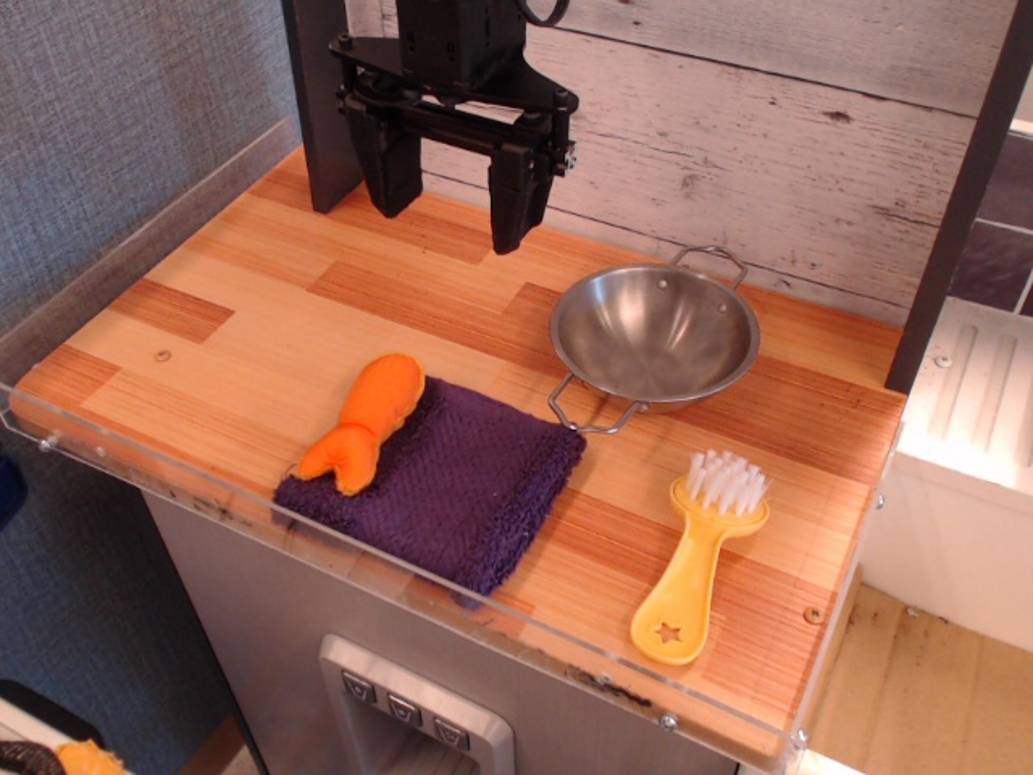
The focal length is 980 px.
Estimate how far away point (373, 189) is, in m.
0.400
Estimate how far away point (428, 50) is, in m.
0.345
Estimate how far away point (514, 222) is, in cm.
37.3
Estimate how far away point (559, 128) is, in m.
0.350
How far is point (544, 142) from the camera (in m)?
0.358
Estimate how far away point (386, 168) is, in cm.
39.4
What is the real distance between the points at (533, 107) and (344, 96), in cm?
8.7
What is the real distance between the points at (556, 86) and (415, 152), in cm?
8.2
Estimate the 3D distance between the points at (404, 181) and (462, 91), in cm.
6.9
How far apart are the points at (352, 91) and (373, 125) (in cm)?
1.7
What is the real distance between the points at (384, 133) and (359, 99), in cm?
1.6
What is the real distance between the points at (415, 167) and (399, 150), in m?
0.017
